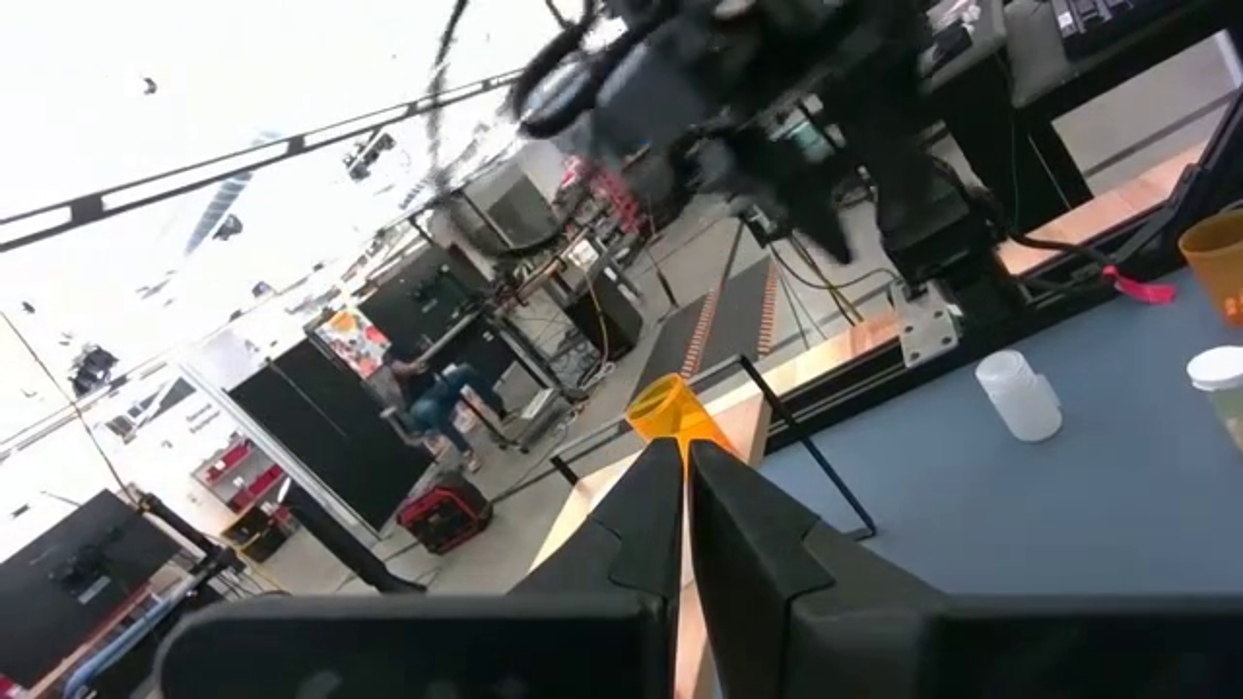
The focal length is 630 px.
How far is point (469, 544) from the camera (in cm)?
348.9
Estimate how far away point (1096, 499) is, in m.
0.374
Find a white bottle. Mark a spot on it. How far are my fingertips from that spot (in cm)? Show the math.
Where the fingertips would meet: pixel (685, 465), depth ~ 11.0 cm
White bottle: pixel (1024, 400), depth ~ 42.5 cm
Forward = object depth - fingertip depth = 42.5 - 11.0 = 31.5 cm
Right of the fingertips ~ 26.1 cm
Down from the fingertips ~ 1.2 cm
Distance = sqrt(forward**2 + right**2 + down**2) = sqrt(31.5**2 + 26.1**2 + 1.2**2) = 40.9 cm
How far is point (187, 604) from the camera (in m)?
2.607
